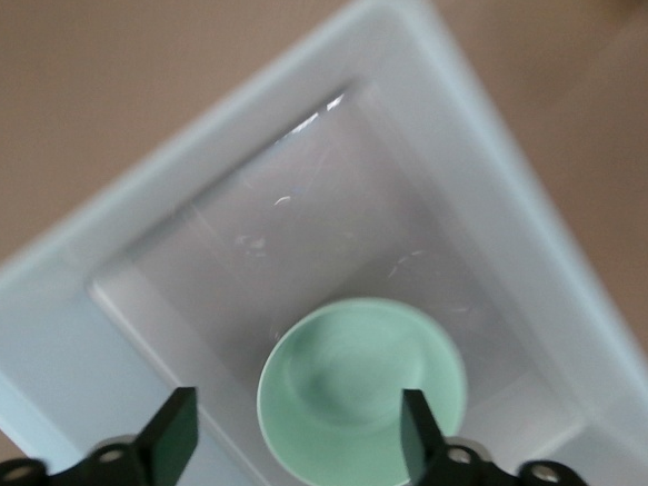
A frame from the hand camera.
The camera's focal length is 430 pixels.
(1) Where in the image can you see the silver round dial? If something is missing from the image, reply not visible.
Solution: not visible
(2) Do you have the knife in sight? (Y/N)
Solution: N.
